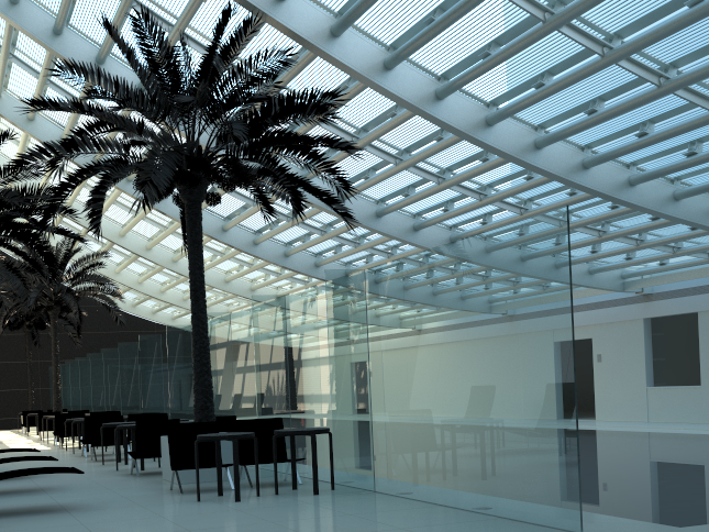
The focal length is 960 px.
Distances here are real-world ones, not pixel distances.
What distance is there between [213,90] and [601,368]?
15.4 metres

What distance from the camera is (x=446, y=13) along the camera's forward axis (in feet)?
44.1

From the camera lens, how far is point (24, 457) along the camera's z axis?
43.1 ft

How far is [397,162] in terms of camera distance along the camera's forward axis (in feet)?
61.2

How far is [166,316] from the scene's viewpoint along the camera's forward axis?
4394 cm

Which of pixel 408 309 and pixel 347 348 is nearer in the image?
pixel 408 309

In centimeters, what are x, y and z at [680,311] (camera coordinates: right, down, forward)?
(777, 113, 2344)

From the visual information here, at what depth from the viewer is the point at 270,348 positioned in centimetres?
1386

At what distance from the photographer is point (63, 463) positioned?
1828cm

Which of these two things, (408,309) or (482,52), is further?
(482,52)

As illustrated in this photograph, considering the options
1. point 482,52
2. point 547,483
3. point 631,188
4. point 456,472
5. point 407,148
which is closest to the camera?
point 547,483

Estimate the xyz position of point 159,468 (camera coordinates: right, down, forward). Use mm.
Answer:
(-3324, 3450, 15952)

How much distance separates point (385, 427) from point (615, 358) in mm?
16045

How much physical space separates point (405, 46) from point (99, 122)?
4.66 m

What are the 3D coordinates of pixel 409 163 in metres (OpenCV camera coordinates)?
(1.00, -1.87, 18.27)

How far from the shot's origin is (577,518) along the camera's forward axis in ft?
25.1

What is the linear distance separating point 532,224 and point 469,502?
2.78 meters

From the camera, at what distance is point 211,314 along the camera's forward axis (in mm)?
16498

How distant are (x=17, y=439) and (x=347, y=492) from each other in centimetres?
2282

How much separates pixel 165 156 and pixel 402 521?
627cm

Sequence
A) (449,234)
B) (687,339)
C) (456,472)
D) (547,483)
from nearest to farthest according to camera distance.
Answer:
1. (547,483)
2. (456,472)
3. (449,234)
4. (687,339)

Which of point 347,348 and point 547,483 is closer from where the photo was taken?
point 547,483

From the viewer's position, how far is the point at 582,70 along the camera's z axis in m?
13.6
